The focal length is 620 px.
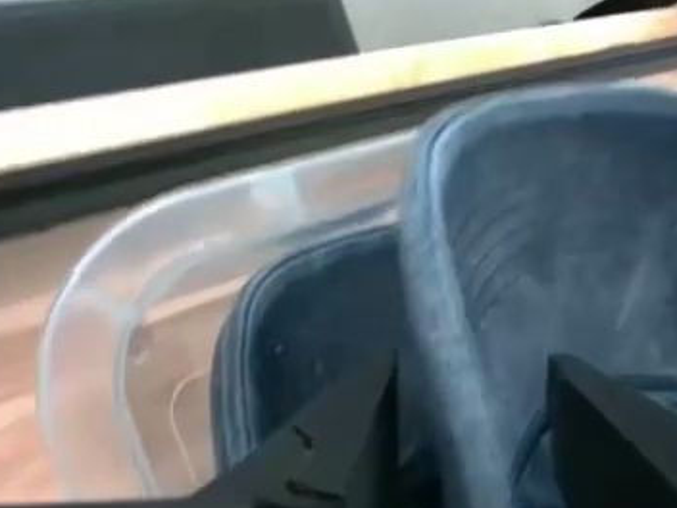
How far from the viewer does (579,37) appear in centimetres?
36.1

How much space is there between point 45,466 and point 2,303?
70mm

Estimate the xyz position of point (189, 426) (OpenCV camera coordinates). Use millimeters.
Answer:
(-66, 78, 291)

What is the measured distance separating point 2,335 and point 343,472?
25.1 centimetres

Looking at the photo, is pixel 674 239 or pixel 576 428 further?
pixel 674 239

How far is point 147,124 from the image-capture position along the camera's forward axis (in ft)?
0.907

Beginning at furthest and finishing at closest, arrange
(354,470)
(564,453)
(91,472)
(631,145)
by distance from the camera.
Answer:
(91,472) > (631,145) > (564,453) > (354,470)

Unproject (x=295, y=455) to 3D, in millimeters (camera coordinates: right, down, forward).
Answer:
(-5, 22, 69)

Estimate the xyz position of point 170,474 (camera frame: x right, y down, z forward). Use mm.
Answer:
(-73, 98, 285)

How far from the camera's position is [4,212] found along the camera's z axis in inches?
10.90

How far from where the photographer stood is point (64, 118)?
0.888ft

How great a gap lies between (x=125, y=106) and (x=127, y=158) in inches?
0.85

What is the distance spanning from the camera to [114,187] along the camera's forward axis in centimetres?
28.8

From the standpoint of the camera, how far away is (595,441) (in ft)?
0.258

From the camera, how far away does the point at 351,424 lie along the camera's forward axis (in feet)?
0.250

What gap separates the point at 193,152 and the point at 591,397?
0.242 m

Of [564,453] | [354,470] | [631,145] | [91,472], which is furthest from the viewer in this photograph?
[91,472]

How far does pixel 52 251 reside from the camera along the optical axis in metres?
0.290

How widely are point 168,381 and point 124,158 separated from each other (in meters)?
0.099

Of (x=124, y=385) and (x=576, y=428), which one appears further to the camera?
(x=124, y=385)

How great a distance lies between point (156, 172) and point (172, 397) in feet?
0.331

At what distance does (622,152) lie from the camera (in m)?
0.136

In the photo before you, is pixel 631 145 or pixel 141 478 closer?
pixel 631 145
